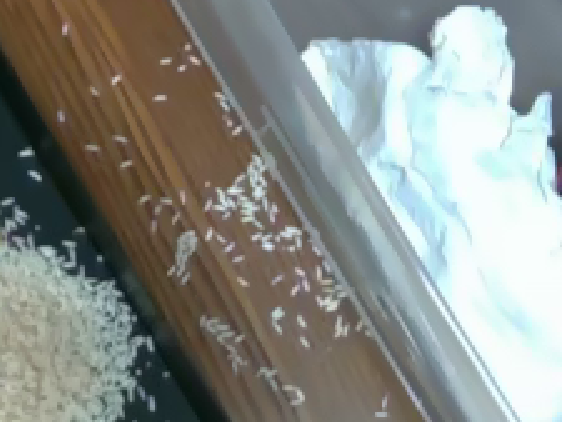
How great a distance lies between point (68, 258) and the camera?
1.202 feet

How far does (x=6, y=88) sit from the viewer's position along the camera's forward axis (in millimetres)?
372

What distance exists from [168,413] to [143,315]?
0.045 m

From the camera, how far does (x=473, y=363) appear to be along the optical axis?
28.2cm

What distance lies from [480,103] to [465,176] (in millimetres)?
41

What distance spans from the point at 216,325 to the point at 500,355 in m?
0.123

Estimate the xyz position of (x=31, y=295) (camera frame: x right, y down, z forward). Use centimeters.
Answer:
(-11.4, 3.9, 35.8)

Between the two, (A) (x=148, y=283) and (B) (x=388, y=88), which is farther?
(A) (x=148, y=283)

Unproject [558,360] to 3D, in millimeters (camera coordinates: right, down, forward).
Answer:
(115, 63, 361)

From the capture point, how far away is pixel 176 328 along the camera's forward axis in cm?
37.1

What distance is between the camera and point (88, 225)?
37.1cm

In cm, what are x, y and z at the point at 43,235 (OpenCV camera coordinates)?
(-11.1, 1.2, 36.7)

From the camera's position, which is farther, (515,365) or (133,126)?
(133,126)

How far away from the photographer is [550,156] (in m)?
0.379

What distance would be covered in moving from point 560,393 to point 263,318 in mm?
130

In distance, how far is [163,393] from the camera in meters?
0.362

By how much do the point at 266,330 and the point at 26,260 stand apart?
0.115 m

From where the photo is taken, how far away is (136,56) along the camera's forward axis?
0.393 metres

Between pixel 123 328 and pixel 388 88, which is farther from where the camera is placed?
pixel 123 328

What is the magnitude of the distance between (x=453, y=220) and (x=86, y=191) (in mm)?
163

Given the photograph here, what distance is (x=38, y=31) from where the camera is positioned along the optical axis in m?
0.388
